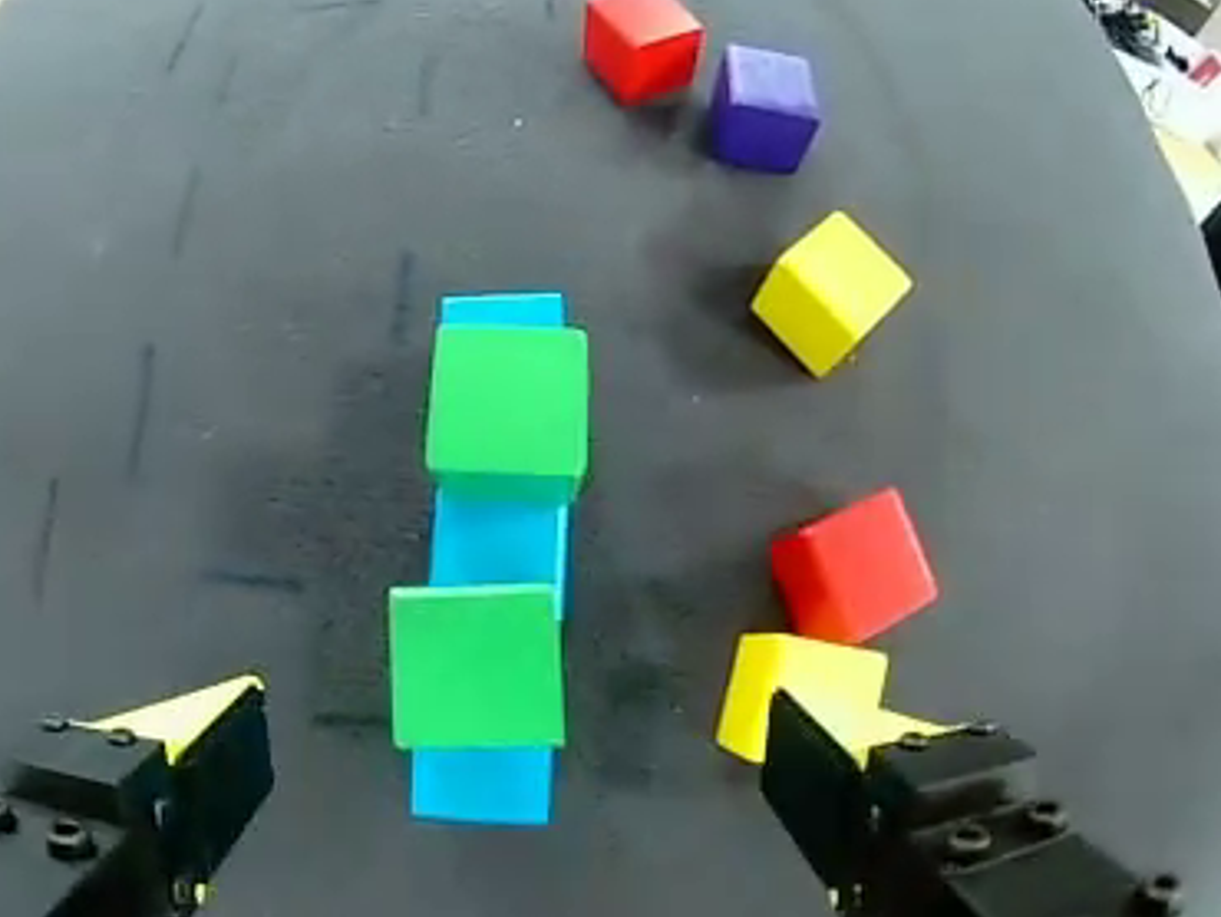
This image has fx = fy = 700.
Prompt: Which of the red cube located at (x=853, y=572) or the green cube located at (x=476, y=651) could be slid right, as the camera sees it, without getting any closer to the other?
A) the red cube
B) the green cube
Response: A

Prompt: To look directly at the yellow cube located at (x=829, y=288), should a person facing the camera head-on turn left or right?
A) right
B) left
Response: B

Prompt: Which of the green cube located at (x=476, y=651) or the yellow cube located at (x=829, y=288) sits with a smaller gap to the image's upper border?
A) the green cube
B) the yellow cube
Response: B

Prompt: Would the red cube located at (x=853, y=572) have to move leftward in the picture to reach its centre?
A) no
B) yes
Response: B

